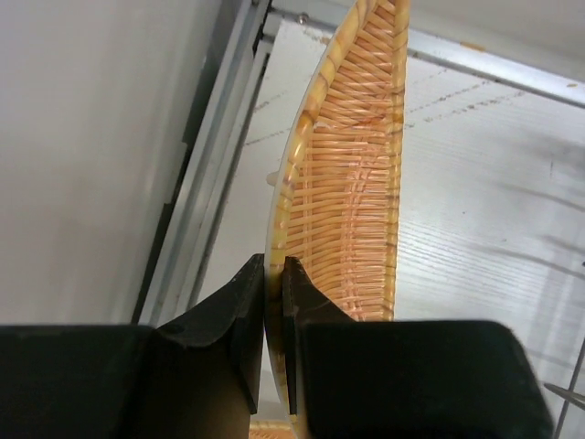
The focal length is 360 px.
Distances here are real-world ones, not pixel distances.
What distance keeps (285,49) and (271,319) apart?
29.9cm

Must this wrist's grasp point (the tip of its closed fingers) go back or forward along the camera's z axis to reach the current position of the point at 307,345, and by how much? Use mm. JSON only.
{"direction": "back", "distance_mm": 113}

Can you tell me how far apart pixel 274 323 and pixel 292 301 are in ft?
0.095

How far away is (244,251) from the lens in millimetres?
333

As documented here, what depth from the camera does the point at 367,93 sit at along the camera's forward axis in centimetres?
15.1

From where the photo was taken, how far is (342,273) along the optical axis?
0.181 m

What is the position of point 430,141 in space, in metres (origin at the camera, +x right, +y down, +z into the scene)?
(0.131, -0.080, 0.342)

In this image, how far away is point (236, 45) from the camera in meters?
0.352

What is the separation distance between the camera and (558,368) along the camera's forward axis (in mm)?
336

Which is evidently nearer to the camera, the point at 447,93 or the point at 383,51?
the point at 383,51

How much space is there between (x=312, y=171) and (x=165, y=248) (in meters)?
0.265

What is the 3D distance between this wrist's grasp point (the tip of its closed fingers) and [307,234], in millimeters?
22

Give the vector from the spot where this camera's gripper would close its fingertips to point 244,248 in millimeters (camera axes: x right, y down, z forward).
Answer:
(-41, 6, 184)

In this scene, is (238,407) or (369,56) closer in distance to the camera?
(238,407)

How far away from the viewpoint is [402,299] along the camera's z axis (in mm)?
334

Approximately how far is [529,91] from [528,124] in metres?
0.033

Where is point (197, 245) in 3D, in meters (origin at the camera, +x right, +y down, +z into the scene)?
(-0.094, 0.020, 0.349)

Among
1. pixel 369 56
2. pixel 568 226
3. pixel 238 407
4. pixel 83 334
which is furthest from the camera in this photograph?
pixel 568 226

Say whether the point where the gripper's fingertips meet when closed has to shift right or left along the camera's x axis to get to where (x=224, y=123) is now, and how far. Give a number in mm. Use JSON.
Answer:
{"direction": "left", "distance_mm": 63}

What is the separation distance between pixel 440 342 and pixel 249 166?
31.5 cm

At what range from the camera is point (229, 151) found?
34.5cm

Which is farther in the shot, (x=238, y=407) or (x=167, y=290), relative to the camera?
(x=167, y=290)

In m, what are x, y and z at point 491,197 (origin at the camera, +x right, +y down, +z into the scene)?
(0.189, -0.026, 0.341)

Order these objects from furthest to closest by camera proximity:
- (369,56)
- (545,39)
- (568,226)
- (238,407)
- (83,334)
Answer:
(568,226), (545,39), (369,56), (238,407), (83,334)

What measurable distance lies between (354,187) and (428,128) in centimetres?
21.1

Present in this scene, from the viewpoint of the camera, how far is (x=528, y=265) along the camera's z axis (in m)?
0.339

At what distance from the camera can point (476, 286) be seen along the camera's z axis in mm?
337
